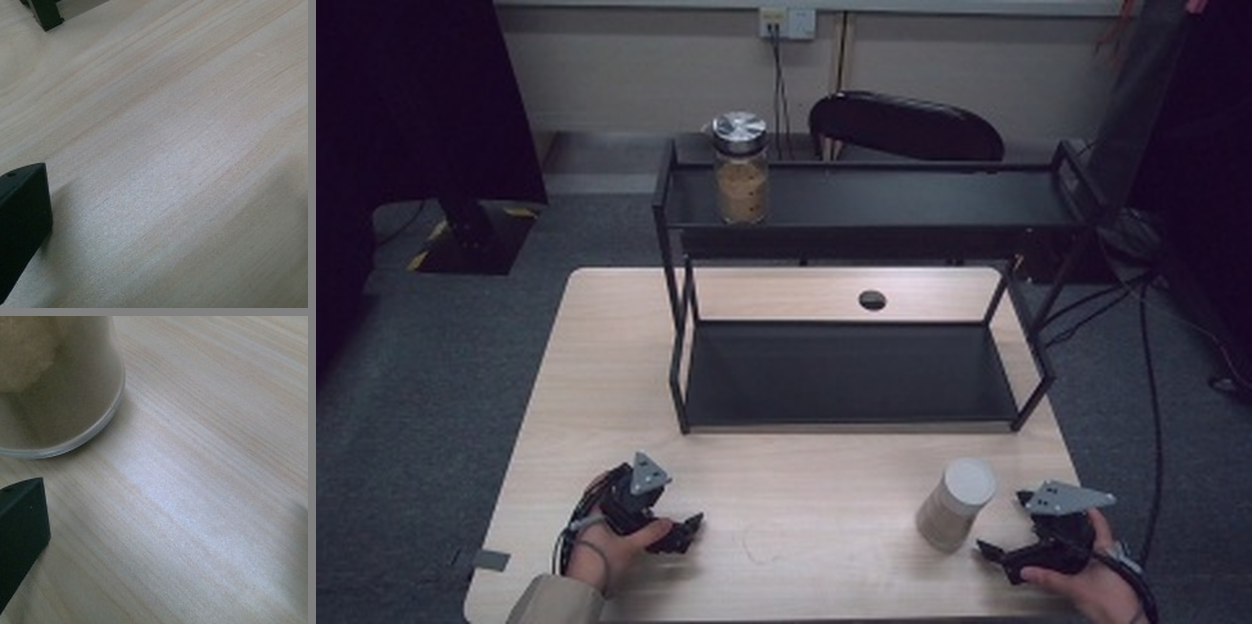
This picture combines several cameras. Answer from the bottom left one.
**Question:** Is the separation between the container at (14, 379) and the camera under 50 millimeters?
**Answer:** No.

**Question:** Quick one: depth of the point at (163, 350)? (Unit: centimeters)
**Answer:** Close to 19.0 centimeters.

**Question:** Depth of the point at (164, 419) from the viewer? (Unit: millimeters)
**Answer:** Somewhere near 164 millimeters.

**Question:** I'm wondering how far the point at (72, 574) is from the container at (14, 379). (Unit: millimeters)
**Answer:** About 86 millimeters apart.

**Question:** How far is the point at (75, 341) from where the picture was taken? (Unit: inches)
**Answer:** The depth is 4.4 inches.

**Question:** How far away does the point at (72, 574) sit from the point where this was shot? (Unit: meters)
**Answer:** Around 0.126 meters.

